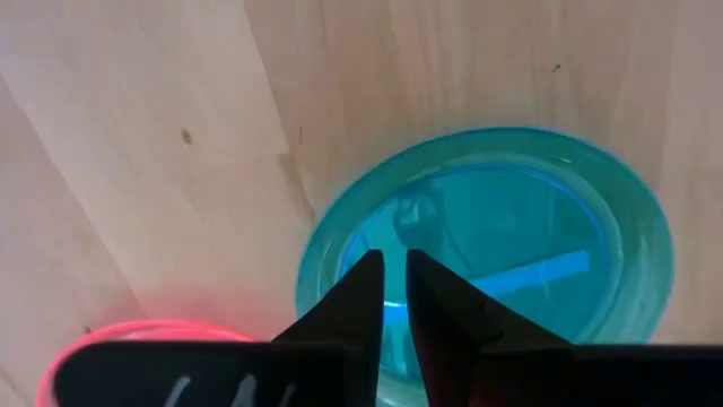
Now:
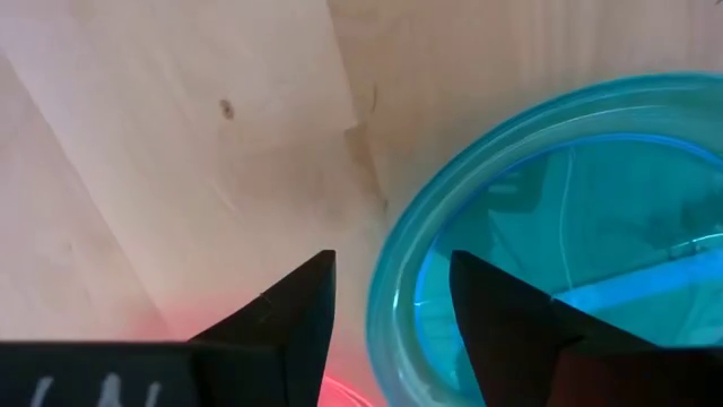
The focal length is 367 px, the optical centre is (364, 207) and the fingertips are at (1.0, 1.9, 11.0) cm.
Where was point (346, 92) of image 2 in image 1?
[278, 126]
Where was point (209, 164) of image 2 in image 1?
[173, 178]
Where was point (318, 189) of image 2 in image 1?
[258, 200]
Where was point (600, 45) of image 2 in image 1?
[469, 98]
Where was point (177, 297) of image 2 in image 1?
[151, 285]
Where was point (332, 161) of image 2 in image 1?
[269, 178]
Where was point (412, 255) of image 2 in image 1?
[330, 249]
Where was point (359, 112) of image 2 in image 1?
[289, 141]
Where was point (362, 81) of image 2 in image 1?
[290, 121]
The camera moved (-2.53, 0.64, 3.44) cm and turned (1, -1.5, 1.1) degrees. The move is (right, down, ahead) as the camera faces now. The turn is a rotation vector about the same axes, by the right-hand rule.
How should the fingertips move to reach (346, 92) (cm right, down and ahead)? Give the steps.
Same point in image 1: (278, 126)
Lens distortion: small
With the camera's turn undone = (278, 126) rotated by (-1, 1.5, -1.1) degrees = (287, 135)
Shift in x = 287 - 346 = -59 px
Pixels from centre = 287 - 364 = -77 px
Depth = (focal length * move right - pixels from centre * move ahead) / shift = (367 * (-2.53) - (-77) * 3.44) / (-59) = (-928.51 - (-264.88)) / (-59) = -663.63 / (-59) = 11.2 cm
Right of the camera = (x - centre x) * depth / focal length = (346 - 364) * 11.2 / 367 = -0.5 cm
Down from the camera = (y - centre y) * depth / focal length = (92 - 207) * 11.2 / 367 = -3.5 cm
From the fingertips = (right, down, depth) - fingertips = (-0.5, -3.5, 11.2) - (1.0, 1.9, 11.0) = (-1.5, -5.4, 0.2) cm
If I closed now, would that point be between the fingertips? no
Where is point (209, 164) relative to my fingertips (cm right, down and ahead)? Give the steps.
Same point in image 1: (173, 178)
Lens distortion: small
With the camera's turn undone = (173, 178) rotated by (-1, 1.5, -1.1) degrees = (185, 188)
Shift in x = 185 - 209 = -24 px
Pixels from centre = 185 - 364 = -179 px
Depth = (focal length * move right - pixels from centre * move ahead) / shift = (367 * (-2.53) - (-179) * 3.44) / (-24) = (-928.51 - (-615.76)) / (-24) = -312.75 / (-24) = 13.0 cm
Right of the camera = (x - centre x) * depth / focal length = (209 - 364) * 13.0 / 367 = -5.5 cm
Down from the camera = (y - centre y) * depth / focal length = (164 - 207) * 13.0 / 367 = -1.5 cm
From the fingertips = (right, down, depth) - fingertips = (-5.5, -1.5, 13.0) - (1.0, 1.9, 11.0) = (-6.5, -3.4, 2.0) cm
If I closed now, would that point be between the fingertips? no
